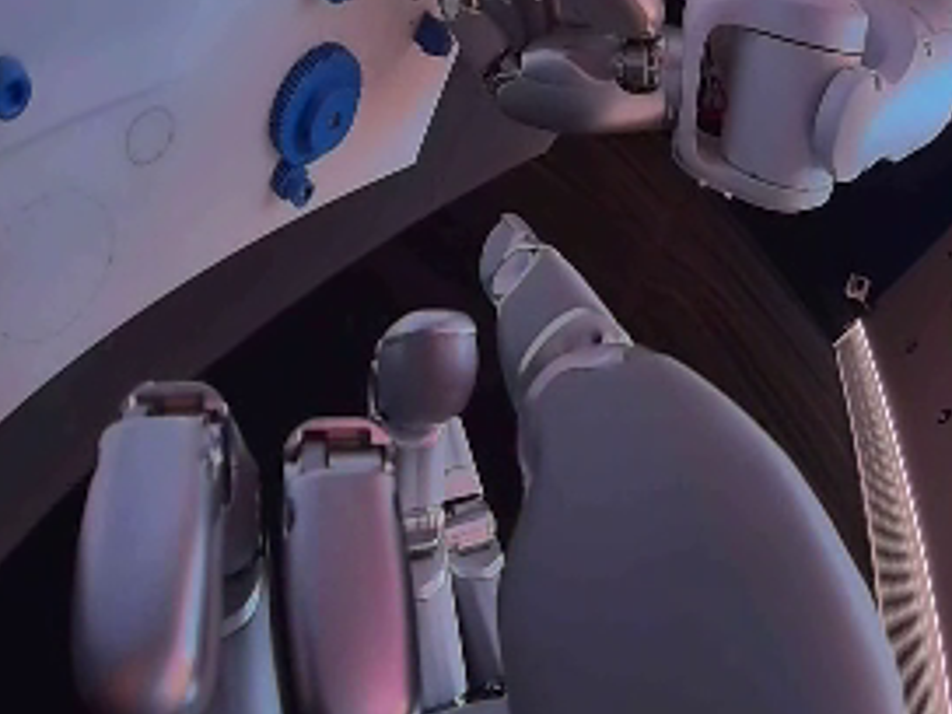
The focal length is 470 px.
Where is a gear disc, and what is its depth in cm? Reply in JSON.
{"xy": [316, 113], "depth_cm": 21.3}
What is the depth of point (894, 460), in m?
1.798
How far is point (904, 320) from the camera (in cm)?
219.6
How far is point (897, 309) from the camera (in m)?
2.292
